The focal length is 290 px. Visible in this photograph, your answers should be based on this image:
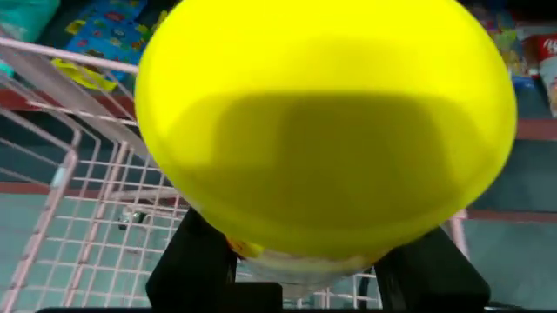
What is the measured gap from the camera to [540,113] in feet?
1.625

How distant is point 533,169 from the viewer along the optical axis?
91.1 cm

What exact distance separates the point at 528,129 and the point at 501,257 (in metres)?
0.553

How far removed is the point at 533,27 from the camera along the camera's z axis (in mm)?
567

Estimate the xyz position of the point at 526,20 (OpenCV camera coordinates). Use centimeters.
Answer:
(50.2, -28.9, 58.6)

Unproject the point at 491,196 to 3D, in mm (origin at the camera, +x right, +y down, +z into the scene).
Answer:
(640, 110, 864)

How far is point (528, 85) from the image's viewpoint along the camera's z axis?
49.1 cm

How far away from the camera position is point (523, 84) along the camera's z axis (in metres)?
0.489

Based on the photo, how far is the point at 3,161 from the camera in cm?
85.3

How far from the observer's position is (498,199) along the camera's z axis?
2.829 ft

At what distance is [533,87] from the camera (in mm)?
506

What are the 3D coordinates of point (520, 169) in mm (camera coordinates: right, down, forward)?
(763, 26, 908)

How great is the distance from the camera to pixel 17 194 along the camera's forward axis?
0.867 metres
